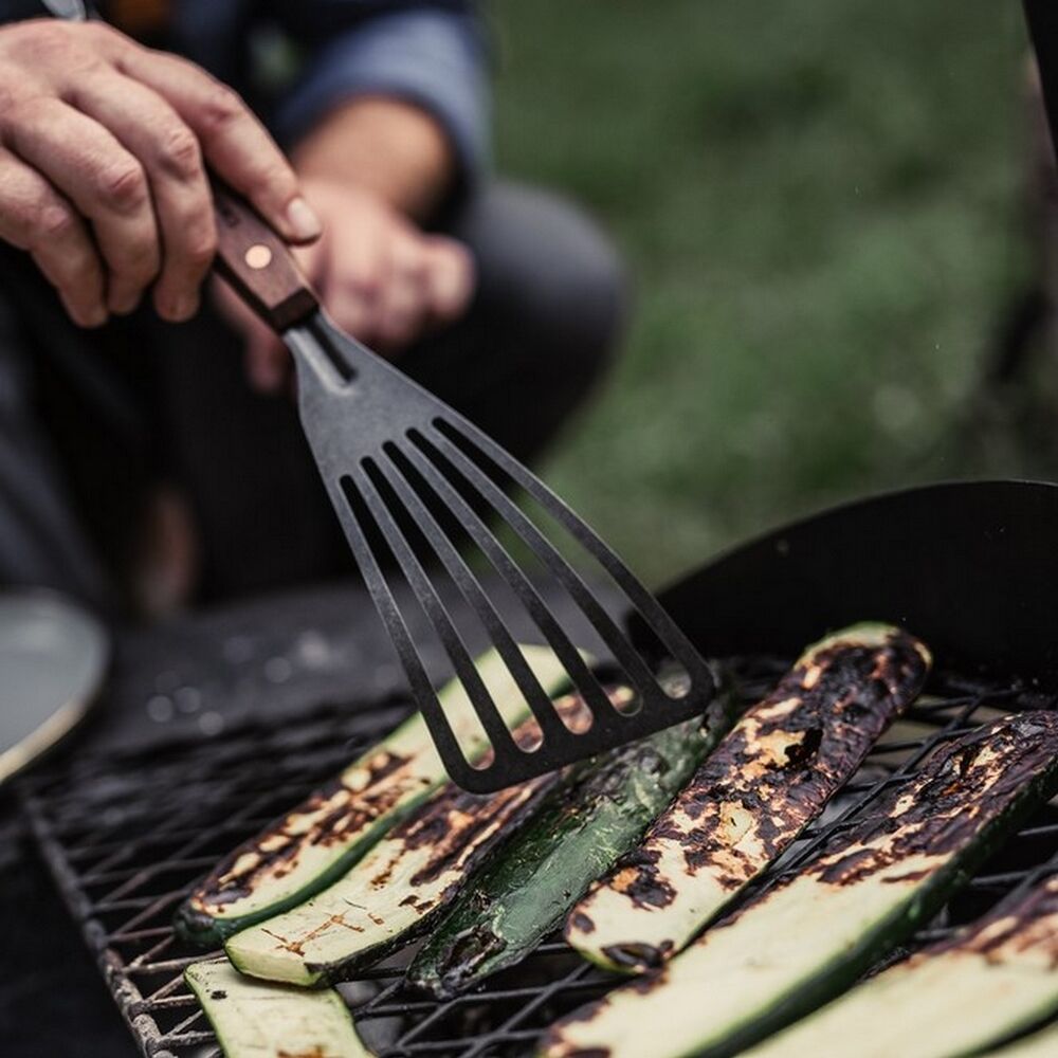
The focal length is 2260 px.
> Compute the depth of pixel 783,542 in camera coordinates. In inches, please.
29.6 inches
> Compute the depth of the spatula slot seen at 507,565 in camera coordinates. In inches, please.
26.1 inches
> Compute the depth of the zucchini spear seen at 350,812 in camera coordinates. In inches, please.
28.0 inches
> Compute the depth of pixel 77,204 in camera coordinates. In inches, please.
26.7 inches
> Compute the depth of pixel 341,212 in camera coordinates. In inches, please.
40.9 inches
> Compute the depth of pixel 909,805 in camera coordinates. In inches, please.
25.0 inches
